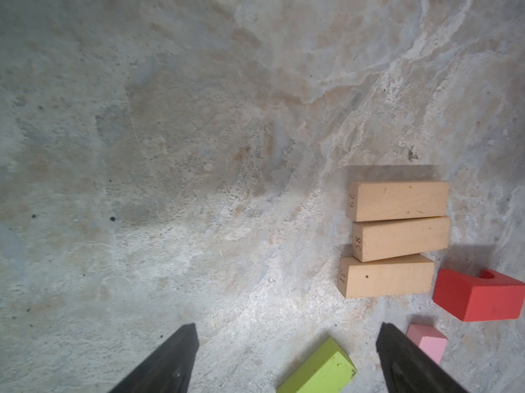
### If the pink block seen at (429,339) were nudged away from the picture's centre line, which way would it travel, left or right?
right

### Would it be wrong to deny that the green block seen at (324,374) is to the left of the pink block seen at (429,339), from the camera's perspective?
yes

